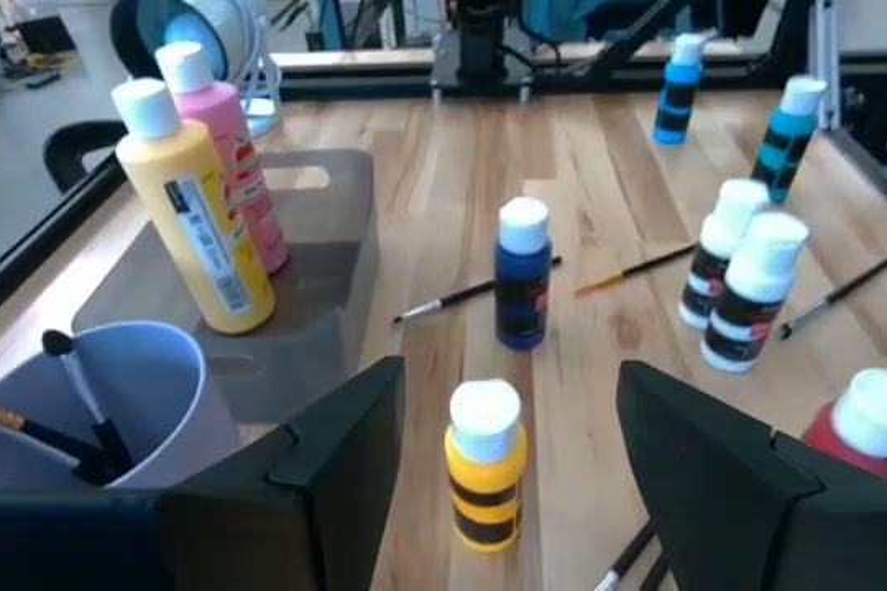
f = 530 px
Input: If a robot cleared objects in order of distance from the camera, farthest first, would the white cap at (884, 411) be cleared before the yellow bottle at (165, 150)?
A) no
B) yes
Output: A) no
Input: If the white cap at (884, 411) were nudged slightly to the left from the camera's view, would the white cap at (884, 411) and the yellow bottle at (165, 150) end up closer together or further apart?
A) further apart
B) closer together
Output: B) closer together
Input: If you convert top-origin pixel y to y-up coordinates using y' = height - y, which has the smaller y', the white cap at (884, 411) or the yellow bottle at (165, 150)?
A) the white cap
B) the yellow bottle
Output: A) the white cap
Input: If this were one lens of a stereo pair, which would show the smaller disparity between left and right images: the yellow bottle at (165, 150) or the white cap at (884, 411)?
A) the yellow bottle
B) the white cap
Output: A) the yellow bottle
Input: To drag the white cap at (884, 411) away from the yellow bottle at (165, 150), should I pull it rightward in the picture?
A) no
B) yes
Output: B) yes
